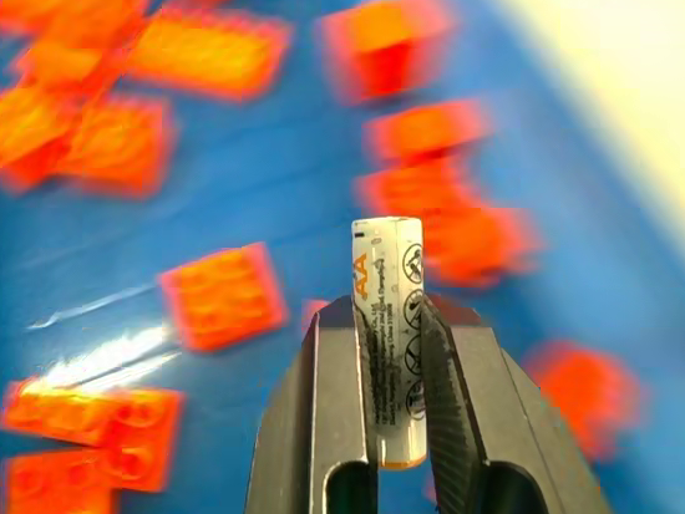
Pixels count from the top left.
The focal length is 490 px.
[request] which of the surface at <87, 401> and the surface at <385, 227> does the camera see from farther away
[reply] surface at <87, 401>
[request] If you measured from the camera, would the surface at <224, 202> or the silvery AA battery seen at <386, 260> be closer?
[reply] silvery AA battery seen at <386, 260>
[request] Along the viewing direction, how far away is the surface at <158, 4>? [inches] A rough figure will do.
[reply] 9
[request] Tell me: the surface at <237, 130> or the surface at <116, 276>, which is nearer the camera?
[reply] surface at <116, 276>
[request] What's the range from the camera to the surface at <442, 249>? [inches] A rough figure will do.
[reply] 7
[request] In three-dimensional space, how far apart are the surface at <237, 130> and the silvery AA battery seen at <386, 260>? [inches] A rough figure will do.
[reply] 6
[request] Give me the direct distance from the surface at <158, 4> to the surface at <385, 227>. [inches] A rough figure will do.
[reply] 8
